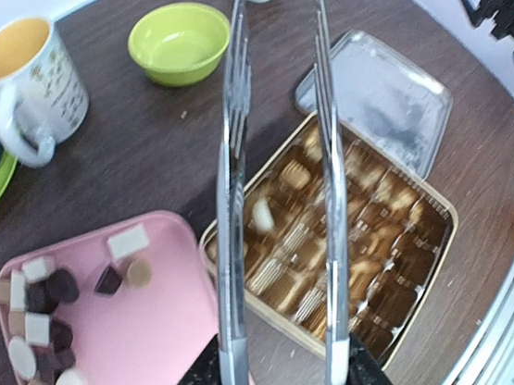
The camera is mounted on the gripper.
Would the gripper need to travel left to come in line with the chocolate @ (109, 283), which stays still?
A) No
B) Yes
B
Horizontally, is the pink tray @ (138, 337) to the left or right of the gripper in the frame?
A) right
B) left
B
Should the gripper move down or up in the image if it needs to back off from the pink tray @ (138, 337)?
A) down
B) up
B
